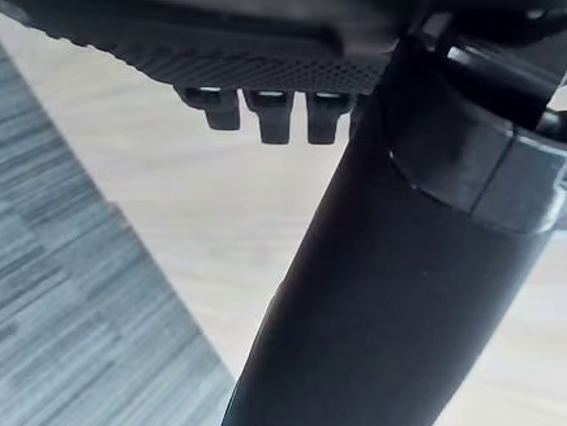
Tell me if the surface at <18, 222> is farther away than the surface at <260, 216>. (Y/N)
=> Y.
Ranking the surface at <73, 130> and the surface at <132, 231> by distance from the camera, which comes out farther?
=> surface at <132, 231>
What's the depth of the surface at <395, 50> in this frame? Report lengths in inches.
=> 2.1
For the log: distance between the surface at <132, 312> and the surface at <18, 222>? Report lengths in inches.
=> 9.0
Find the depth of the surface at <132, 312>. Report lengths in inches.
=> 28.8
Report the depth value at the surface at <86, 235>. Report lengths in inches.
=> 26.8
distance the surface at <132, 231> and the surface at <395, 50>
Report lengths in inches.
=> 29.0
